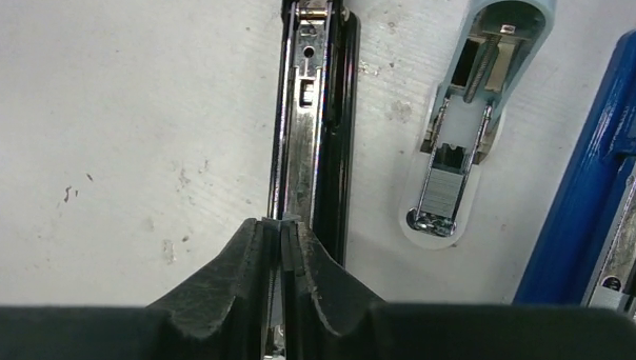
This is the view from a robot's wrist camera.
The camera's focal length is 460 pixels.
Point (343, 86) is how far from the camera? approx. 7.2 inches
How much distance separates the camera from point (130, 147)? approx. 8.6 inches
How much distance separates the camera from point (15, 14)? approx. 8.8 inches
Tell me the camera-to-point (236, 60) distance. approx. 8.1 inches
